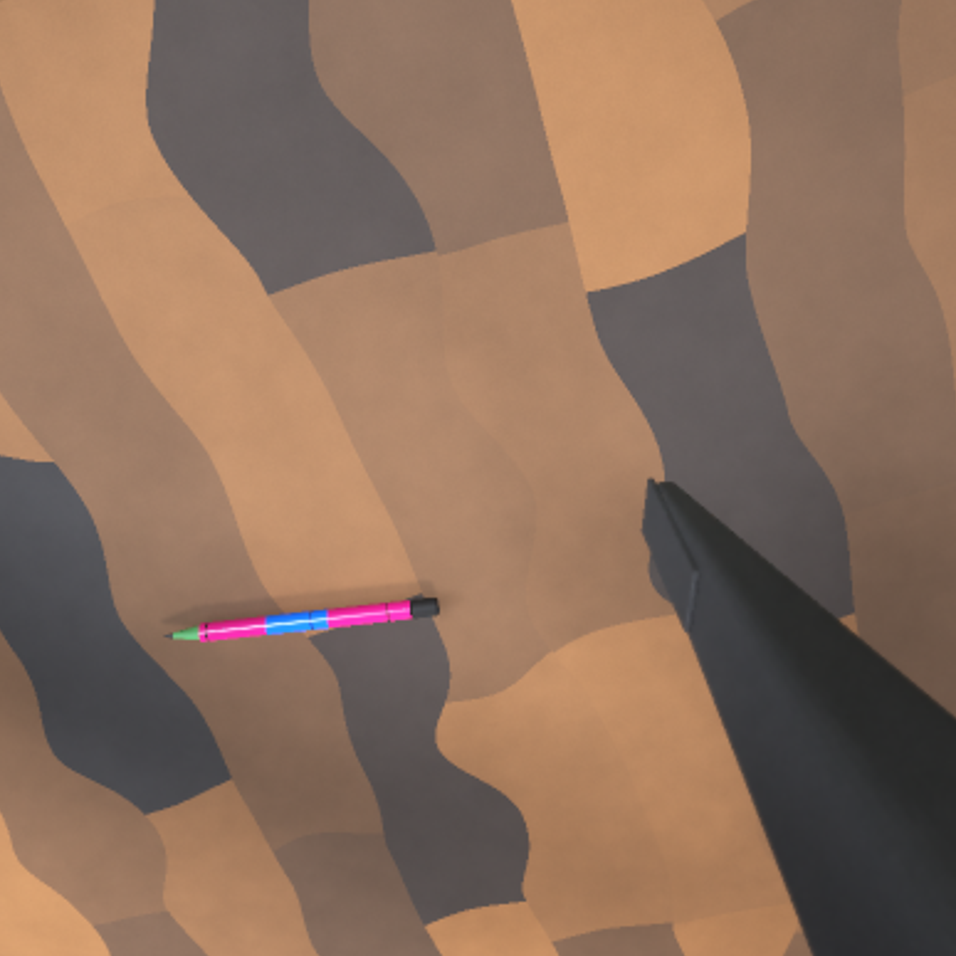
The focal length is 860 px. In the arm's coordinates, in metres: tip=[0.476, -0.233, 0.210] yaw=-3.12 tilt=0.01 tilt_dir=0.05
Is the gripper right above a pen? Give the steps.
Pen: pixel (310, 621)
Going straight down, the gripper lands at: (381, 191)
Offset right in the image ≈ -0.035 m
Offset up in the image ≈ -0.181 m
Image right, in the arm's axes = (cos(yaw), sin(yaw)) = (cos(-3.12), sin(-3.12)) = (-1.000, -0.022)
Image up, in the arm's axes = (-sin(yaw), cos(yaw)) = (0.022, -1.000)
Move = offset right × image right + offset up × image up = -0.035 × (-1.000, -0.022) + (-0.181) × (0.022, -1.000) = (0.031, 0.182) m
Target = tip + move = (0.476, -0.233) + (0.031, 0.182) = (0.507, -0.051) m
Length of the move = √(0.031² + 0.182²) = 0.185 m
Lined up (within 0.02 m)? 0.185 ≥ 0.02, so no
